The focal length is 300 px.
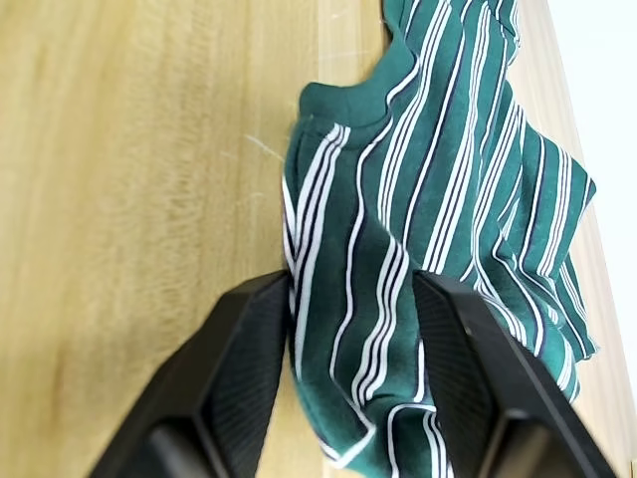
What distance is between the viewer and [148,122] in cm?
8.9

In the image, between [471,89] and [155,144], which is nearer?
[155,144]

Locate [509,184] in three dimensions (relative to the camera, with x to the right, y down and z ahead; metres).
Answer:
(0.127, -0.049, 0.211)

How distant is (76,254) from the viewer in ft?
0.246

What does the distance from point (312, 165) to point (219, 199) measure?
0.037m

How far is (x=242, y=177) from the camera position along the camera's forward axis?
4.06 inches

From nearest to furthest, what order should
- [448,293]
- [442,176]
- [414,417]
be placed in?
[448,293], [414,417], [442,176]

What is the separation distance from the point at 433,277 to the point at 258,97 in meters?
0.089

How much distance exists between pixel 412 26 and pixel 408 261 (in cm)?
14.1

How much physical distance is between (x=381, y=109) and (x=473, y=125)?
7.3 cm

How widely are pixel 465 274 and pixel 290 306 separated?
10.2cm

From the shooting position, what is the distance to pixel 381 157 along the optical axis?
0.448 ft

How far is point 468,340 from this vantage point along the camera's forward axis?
0.062 meters

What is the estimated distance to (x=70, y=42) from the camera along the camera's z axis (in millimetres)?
79

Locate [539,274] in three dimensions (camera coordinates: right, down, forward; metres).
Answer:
(0.149, 0.013, 0.211)

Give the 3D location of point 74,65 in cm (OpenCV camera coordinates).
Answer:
(-6.7, -5.1, 8.0)

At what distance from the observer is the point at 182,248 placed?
9.0 cm

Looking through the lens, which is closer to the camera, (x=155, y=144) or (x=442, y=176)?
(x=155, y=144)

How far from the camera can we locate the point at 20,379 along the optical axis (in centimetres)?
6.6

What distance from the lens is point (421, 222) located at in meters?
0.145

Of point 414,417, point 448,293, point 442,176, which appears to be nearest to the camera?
point 448,293

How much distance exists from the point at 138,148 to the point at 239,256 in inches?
1.64
